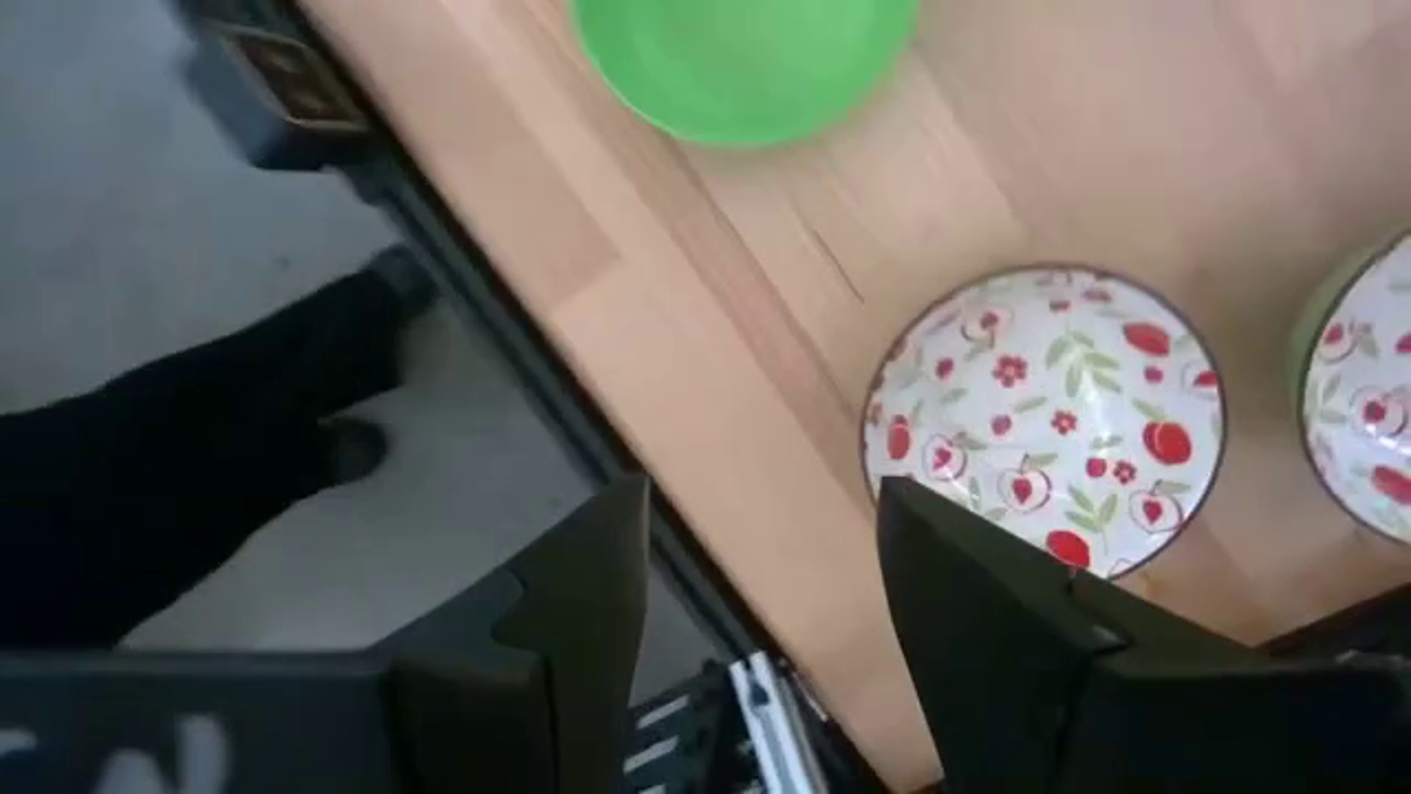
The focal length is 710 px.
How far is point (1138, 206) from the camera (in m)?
0.269
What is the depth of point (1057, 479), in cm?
27.2
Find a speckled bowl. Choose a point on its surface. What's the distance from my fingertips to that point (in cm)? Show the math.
Where the fingertips would meet: pixel (774, 520), depth ≈ 10.9 cm
Speckled bowl: pixel (1046, 406), depth ≈ 26.4 cm
Forward = object depth − fingertip depth = 26.4 − 10.9 = 15.5 cm
Right of the fingertips ≈ 11.6 cm
Down from the fingertips ≈ -1.5 cm
Total distance = √(forward² + right² + down²) = √(15.5² + 11.6² + (-1.5)²) = 19.4 cm
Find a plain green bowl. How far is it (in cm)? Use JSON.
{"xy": [737, 69], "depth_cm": 27.3}
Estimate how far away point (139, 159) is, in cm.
119.9
